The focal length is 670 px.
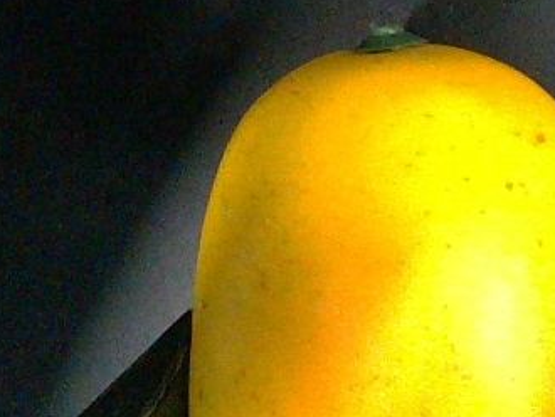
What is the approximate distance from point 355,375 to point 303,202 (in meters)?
0.019

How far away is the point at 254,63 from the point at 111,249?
0.162 ft

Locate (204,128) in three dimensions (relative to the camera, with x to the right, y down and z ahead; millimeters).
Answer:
(-14, -16, 133)

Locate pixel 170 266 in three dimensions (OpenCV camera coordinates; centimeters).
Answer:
(-2.2, 1.2, 14.2)

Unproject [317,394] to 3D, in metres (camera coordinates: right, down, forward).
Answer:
(0.004, 0.019, 0.068)

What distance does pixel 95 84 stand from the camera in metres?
0.137

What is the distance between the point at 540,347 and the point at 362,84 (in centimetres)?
3.4

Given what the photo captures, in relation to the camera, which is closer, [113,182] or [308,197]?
[308,197]

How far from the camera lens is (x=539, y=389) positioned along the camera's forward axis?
6.5 cm

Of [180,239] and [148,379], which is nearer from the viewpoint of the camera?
[148,379]

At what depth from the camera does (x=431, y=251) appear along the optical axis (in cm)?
6.6

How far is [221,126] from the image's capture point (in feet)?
0.434

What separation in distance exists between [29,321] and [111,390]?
8.0cm

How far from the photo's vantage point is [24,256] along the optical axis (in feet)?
0.493

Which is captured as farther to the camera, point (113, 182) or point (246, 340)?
point (113, 182)

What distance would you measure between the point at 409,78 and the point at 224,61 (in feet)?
0.204

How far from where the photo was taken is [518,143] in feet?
0.229

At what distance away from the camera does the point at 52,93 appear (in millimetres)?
140

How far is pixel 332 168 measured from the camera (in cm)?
7.1

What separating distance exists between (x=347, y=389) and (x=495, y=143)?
1.17 inches

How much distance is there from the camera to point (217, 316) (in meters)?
0.078
